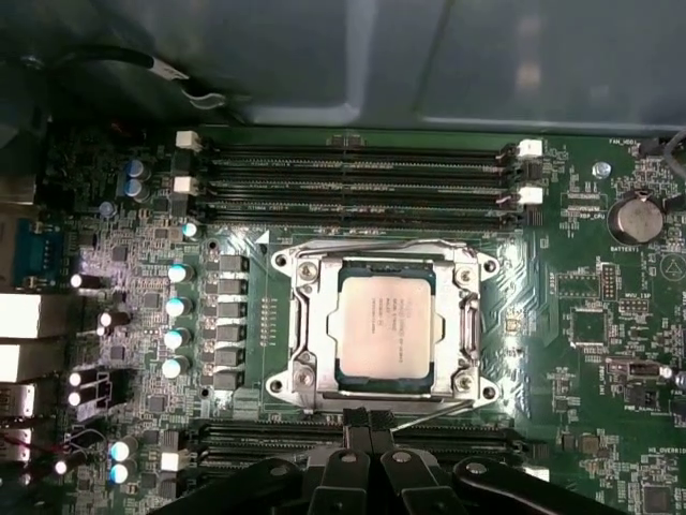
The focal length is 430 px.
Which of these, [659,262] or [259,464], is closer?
[259,464]

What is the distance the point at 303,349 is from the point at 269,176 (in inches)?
3.10

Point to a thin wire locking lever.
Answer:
(443,412)

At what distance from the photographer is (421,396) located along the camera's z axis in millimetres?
182

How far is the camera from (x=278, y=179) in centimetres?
19.3

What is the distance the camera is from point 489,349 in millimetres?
189

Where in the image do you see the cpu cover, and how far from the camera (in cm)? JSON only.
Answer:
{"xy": [308, 322], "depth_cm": 18.6}

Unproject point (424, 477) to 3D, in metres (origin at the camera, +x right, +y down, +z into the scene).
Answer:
(0.020, 0.052, 0.103)

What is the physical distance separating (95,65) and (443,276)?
0.157m

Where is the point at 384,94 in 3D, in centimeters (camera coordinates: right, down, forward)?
(1.7, -6.7, 16.9)

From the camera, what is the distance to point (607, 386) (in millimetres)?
187

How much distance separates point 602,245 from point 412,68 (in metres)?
0.121

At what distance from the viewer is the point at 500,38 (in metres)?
0.130

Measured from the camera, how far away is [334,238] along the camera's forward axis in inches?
7.61

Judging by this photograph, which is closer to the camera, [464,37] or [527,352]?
[464,37]

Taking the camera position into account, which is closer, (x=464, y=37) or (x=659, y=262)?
(x=464, y=37)

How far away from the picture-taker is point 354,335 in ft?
0.599

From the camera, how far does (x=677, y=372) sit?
0.187 meters

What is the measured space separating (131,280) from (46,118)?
7.3cm
